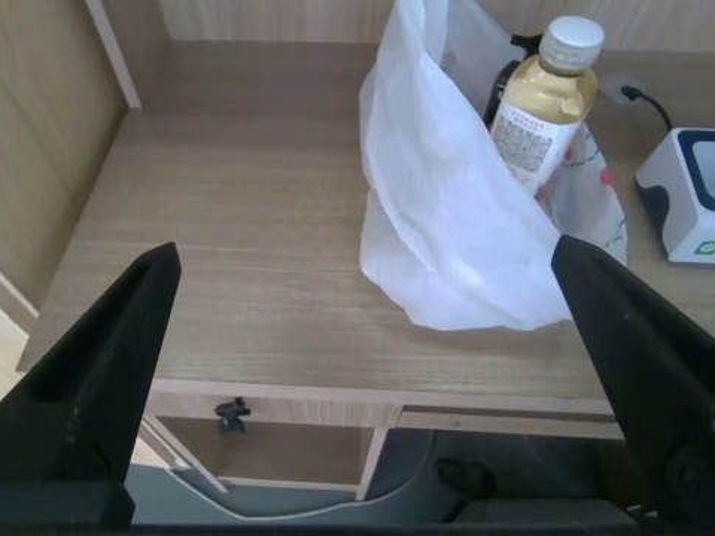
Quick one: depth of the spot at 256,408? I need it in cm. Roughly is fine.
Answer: 43 centimetres
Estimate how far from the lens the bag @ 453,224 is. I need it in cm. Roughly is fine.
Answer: 37 centimetres
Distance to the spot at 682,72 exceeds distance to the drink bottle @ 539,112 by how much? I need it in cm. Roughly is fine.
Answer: 26 centimetres
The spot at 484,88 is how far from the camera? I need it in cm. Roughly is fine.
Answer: 53 centimetres
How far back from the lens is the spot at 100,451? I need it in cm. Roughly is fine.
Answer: 8 centimetres
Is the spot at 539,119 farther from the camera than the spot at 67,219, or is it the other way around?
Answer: the spot at 67,219
